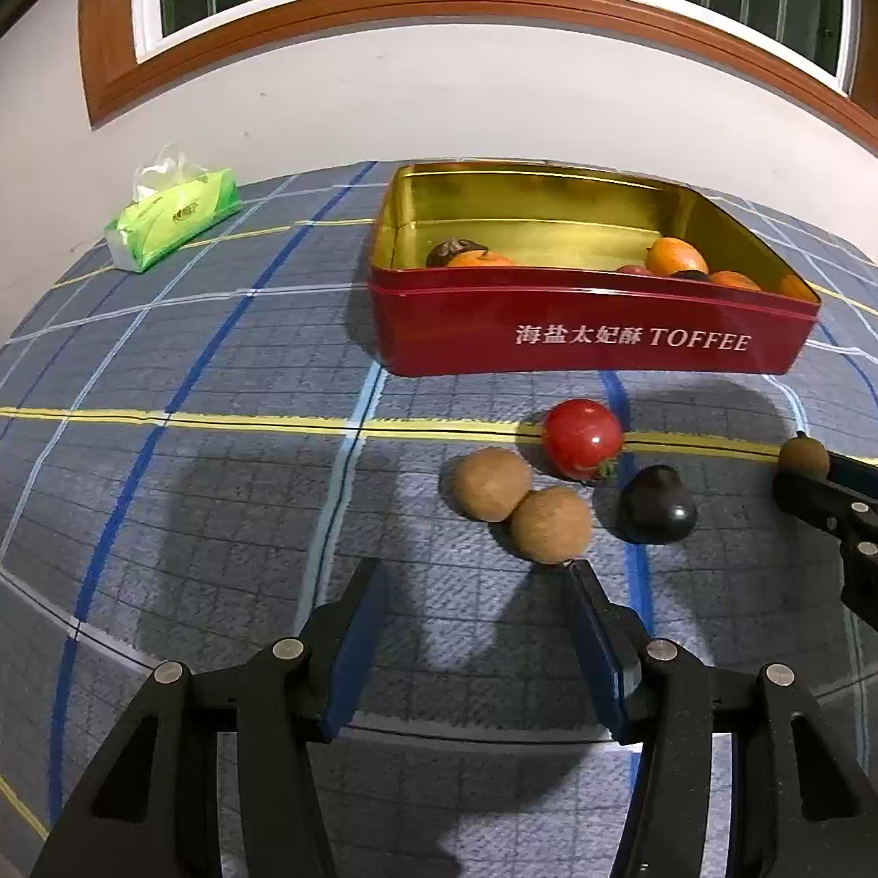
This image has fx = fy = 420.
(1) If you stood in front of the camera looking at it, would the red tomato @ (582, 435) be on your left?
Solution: yes
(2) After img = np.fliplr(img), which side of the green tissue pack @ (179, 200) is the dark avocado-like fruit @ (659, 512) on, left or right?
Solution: left
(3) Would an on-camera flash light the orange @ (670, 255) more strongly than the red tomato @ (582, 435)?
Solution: no
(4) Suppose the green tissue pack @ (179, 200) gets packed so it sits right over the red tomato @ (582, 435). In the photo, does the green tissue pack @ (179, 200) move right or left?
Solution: right
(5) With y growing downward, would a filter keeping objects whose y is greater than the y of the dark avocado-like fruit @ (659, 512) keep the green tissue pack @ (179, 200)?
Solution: no
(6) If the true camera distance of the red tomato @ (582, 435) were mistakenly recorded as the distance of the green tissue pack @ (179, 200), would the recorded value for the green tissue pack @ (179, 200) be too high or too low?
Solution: too low
